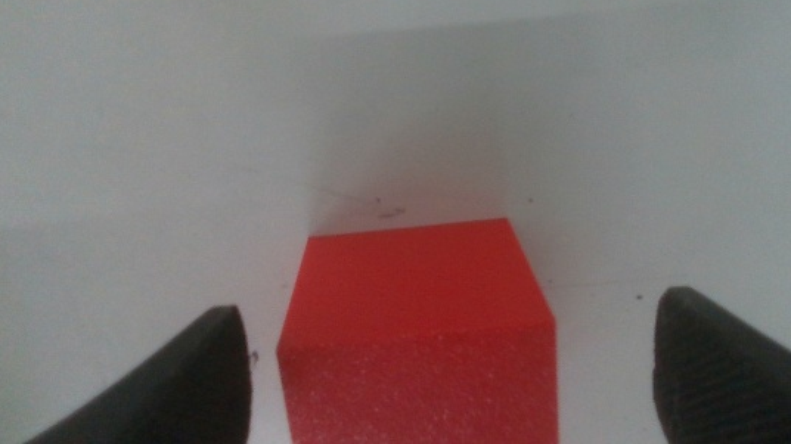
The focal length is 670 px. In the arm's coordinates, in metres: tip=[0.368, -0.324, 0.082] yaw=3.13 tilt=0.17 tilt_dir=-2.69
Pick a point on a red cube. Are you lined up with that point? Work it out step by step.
Red cube: pixel (418, 341)
Going straight down, the gripper lands at: (457, 347)
Gap right in the image ~ -0.007 m
Gap up in the image ~ 0.002 m
Image right, in the arm's axes = (cos(yaw), sin(yaw)) = (cos(3.13), sin(3.13)) = (-1.000, 0.012)
Image up, in the arm's axes = (-sin(yaw), cos(yaw)) = (-0.012, -1.000)
Move = gap right * image right + gap up * image up = -0.007 * (-1.000, 0.012) + 0.002 * (-0.012, -1.000) = (0.007, -0.002) m
New position = tip + move = (0.368, -0.324) + (0.007, -0.002) = (0.375, -0.326) m
Distance to move = sqrt(0.007**2 + (-0.002)**2) = 0.007 m
Lined up (within 0.02 m)? 0.007 < 0.02, so yes
